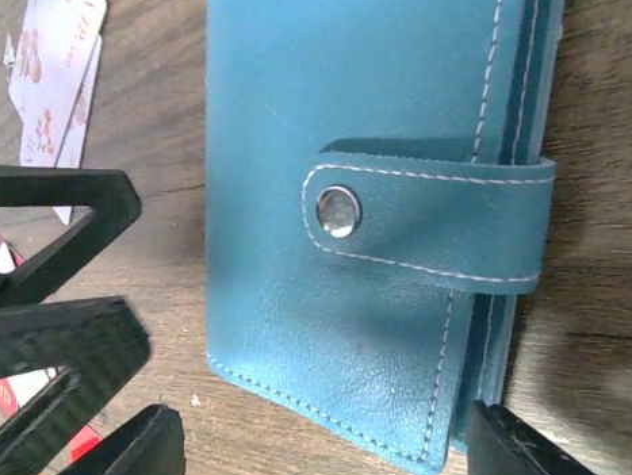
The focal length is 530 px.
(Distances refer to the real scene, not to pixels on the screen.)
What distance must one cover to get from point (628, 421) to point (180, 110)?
14.2 centimetres

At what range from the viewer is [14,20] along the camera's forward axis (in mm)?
238

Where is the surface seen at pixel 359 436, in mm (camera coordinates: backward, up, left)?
(-112, -42, -9)

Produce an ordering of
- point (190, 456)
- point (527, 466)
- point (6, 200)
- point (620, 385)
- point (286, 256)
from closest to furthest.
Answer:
point (527, 466), point (620, 385), point (286, 256), point (6, 200), point (190, 456)

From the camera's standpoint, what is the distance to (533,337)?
0.10m

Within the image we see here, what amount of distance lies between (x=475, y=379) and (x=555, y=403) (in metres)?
0.02

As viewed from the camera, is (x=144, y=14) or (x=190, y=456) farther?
(x=190, y=456)

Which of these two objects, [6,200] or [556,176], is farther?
[6,200]

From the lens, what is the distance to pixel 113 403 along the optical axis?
0.752 feet

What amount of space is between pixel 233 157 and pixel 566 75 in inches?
2.76

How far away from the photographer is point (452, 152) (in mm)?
88

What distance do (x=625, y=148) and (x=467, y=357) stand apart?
45 mm

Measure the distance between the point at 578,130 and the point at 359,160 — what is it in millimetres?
39

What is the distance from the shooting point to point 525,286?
3.41 inches

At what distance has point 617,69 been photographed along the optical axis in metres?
0.09

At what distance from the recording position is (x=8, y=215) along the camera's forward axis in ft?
0.91

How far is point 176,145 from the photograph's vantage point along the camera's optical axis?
0.558ft

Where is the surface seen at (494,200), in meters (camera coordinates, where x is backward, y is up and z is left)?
(-0.084, 0.006, -0.028)

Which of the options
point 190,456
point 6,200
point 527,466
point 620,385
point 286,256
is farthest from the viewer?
point 190,456

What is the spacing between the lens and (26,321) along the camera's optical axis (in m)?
0.10

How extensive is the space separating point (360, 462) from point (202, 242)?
0.08 meters

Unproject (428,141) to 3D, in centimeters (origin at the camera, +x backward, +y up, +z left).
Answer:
(-9.1, 1.6, -1.9)

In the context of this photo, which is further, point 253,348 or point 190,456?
point 190,456
